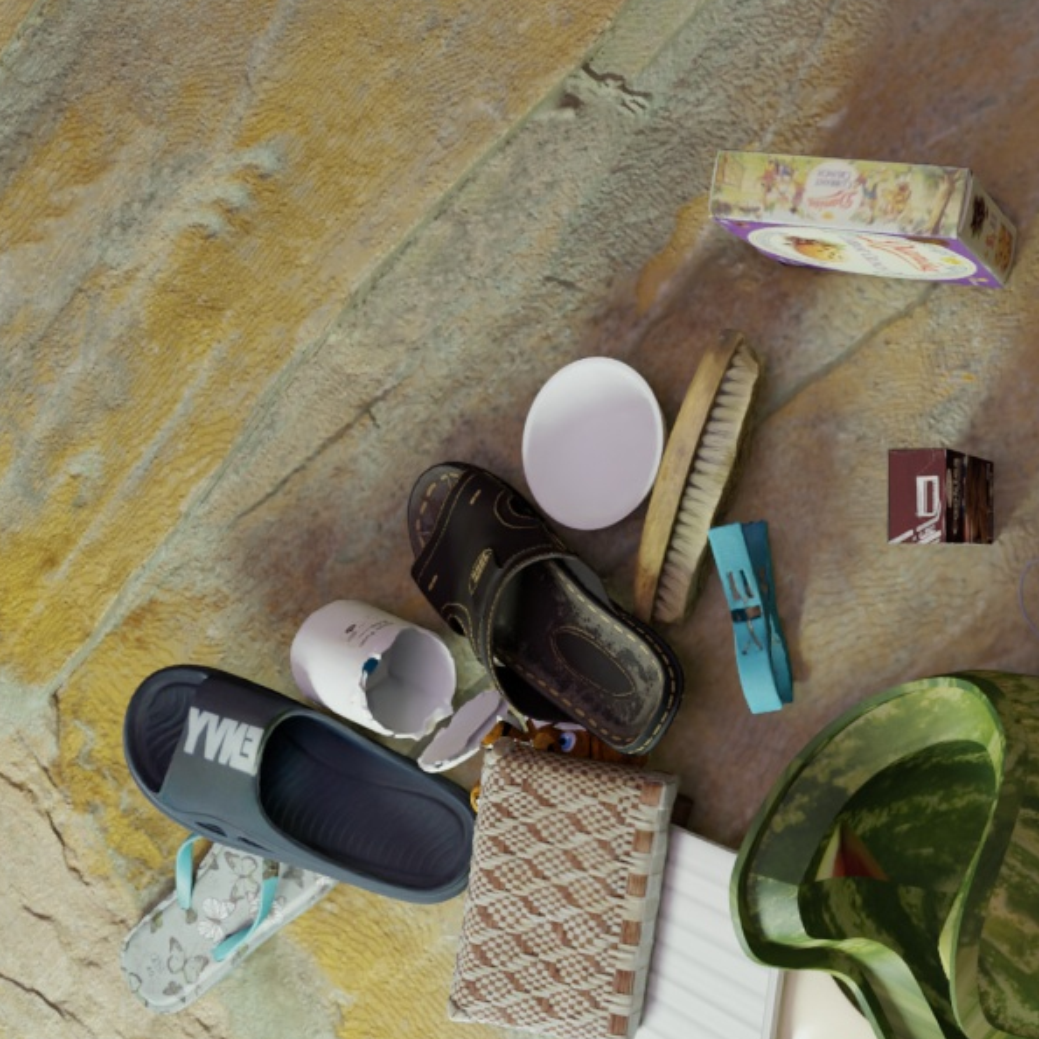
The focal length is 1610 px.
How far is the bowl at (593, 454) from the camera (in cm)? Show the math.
Edges: (593, 356), (593, 531)
True size parallel to the image plane ≈ 11.3 cm
Apparent size = 531 − 356 = 175 px
Depth = focal length × true size / apparent size = 1610 × 11.3 / 175 = 104.0 cm
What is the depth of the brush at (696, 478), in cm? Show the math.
Edges: (739, 334), (648, 620)
True size parallel to the image plane ≈ 19.0 cm
Apparent size = √((739 − 648)² + (620 − 334)²) = 300 px
Depth = focal length × true size / apparent size = 1610 × 19.0 / 300 = 102.0 cm
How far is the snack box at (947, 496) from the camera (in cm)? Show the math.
Edges: (887, 496), (993, 496)
True size parallel to the image plane ≈ 6.1 cm
Apparent size = 993 − 887 = 106 px
Depth = focal length × true size / apparent size = 1610 × 6.1 / 106 = 92.7 cm
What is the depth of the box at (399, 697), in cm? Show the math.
Edges: (302, 623), (486, 736)
True size parallel to the image plane ≈ 14.2 cm
Apparent size = √((486 − 302)² + (736 − 623)²) = 216 px
Depth = focal length × true size / apparent size = 1610 × 14.2 / 216 = 105.8 cm
